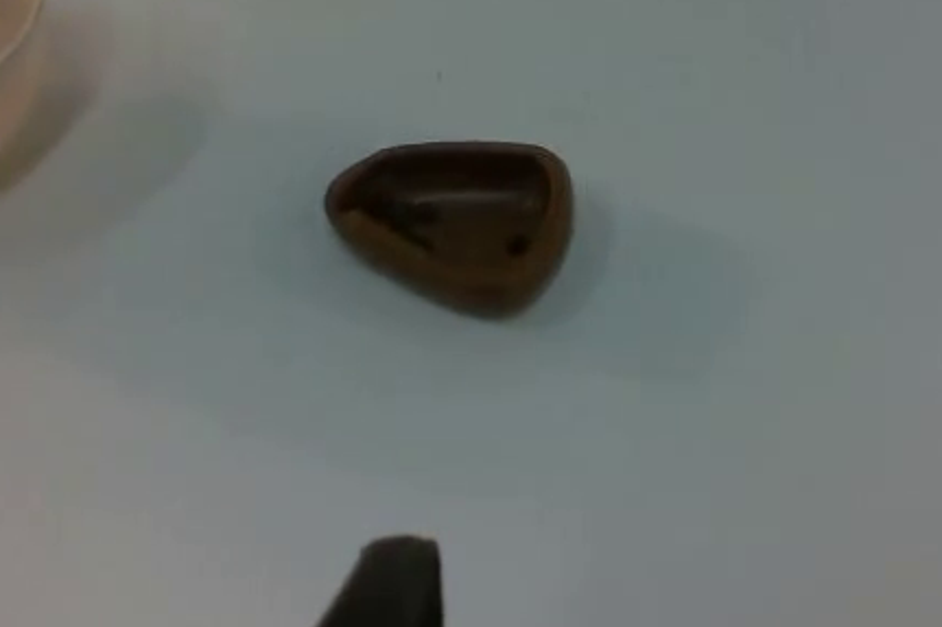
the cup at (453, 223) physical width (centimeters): 8.9
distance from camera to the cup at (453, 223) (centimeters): 51.1
